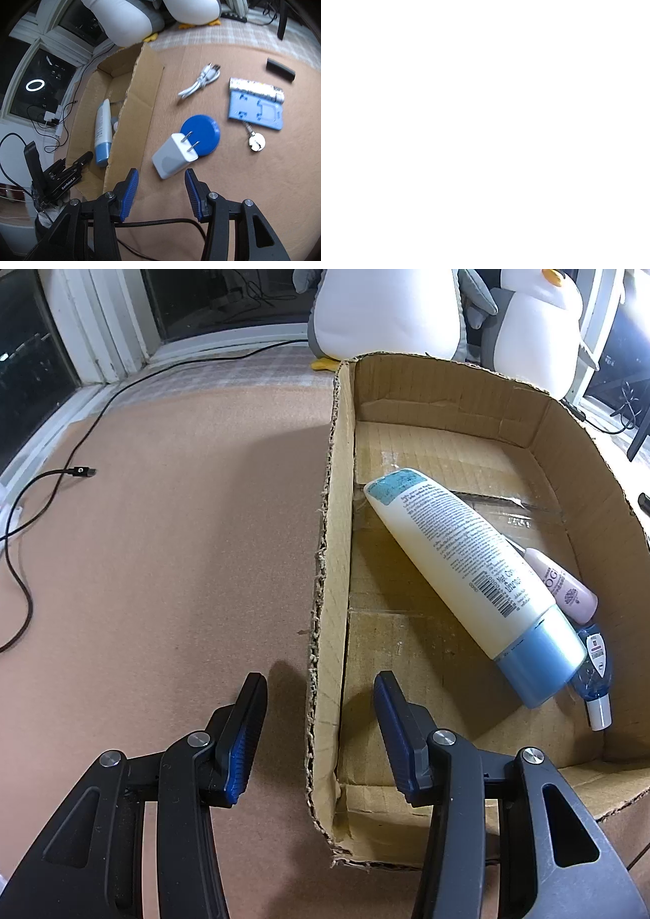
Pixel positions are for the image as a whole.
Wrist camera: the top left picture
depth of the round metal tag seen at column 257, row 142 (cm) = 11.1
the white plug charger seen at column 174, row 158 tip-to-tip length (cm) = 5.2
the white plug charger seen at column 174, row 158 grasp width (cm) = 3.5
further back: the box seen at column 139, row 105 or the white plug charger seen at column 174, row 158 = box
